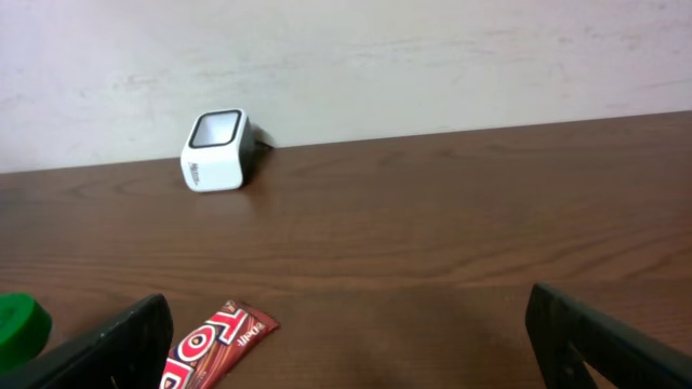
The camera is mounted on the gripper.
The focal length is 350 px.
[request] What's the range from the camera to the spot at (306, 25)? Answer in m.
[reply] about 0.505 m
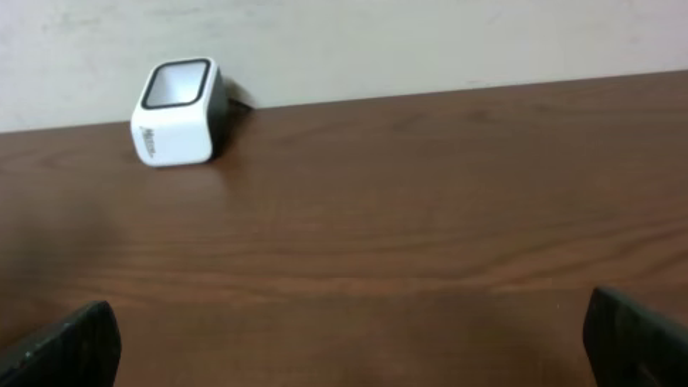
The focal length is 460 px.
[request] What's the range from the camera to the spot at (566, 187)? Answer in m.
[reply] about 0.387 m
